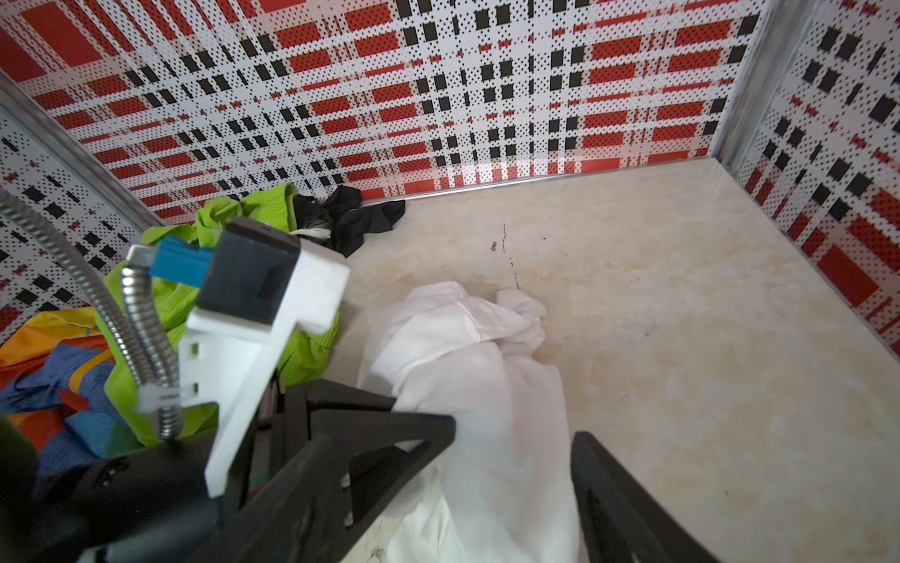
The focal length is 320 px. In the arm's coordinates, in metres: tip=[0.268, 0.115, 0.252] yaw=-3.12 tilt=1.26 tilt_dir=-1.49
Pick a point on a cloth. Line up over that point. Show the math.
Cloth: pixel (511, 427)
Spot straight below the gripper: (509, 553)
Gap right in the picture ~ 0.018 m
Gap up in the picture ~ 0.039 m
Picture right, in the arm's axes = (cos(yaw), sin(yaw)) = (cos(-3.12), sin(-3.12)) = (-1.000, -0.022)
Picture up, in the arm's axes = (-sin(yaw), cos(yaw)) = (0.022, -1.000)
Move = gap right * picture right + gap up * picture up = 0.018 * (-1.000, -0.022) + 0.039 * (0.022, -1.000) = (-0.017, -0.039) m
Goal = tip + move = (0.268, 0.115) + (-0.017, -0.039) = (0.251, 0.076) m
Length of the move = sqrt((-0.017)**2 + (-0.039)**2) = 0.043 m
Lined up before moving (within 0.02 m)? 0.043 >= 0.02, so no
